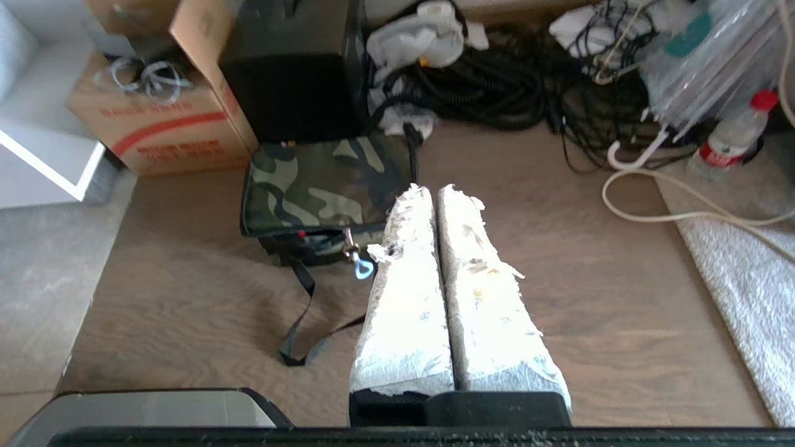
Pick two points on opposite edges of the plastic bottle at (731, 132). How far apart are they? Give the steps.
Actual size ≈ 6.7 cm
Edges: (720, 122), (748, 147)
Size in pixels = sqrt((748 - 720)^2 + (147 - 122)^2) = 38 px
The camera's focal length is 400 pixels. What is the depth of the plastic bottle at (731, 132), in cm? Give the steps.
Distance = focal length * actual size / size in pixels = 400 * 6.7 / 38 = 70.5 cm
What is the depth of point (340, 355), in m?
0.720
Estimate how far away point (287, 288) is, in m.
0.799
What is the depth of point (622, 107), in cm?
94.0
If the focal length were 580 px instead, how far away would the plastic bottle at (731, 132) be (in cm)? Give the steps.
Distance = focal length * actual size / size in pixels = 580 * 6.7 / 38 = 102.3 cm
